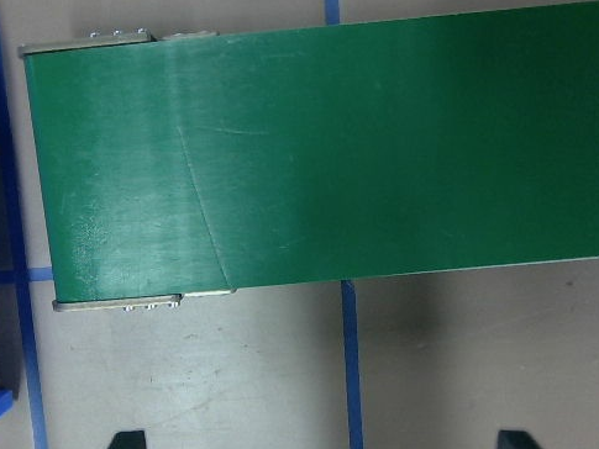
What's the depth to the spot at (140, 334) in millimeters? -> 421 mm.
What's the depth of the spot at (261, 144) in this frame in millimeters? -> 341 mm.
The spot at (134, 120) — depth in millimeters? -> 339 mm.
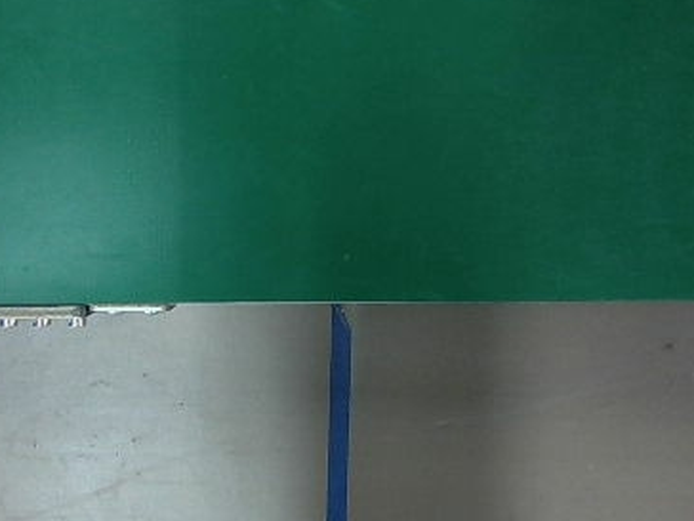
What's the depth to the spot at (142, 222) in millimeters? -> 352 mm.
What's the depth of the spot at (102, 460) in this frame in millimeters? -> 427 mm.
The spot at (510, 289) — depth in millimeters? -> 363 mm.
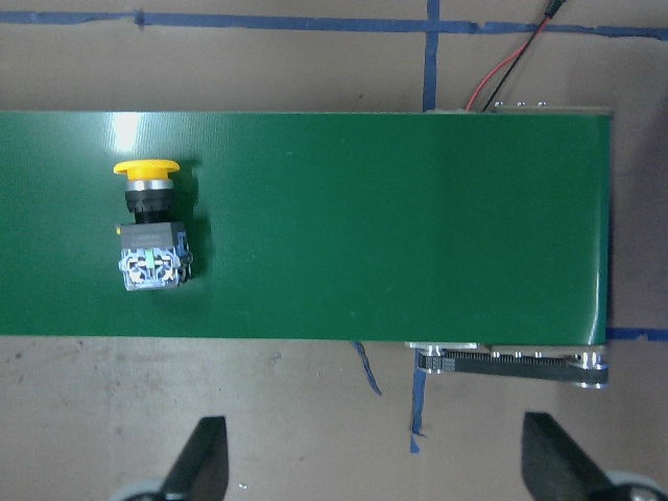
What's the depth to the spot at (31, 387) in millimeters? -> 399 mm.
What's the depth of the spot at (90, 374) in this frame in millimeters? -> 398 mm.
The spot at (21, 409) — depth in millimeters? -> 399 mm.
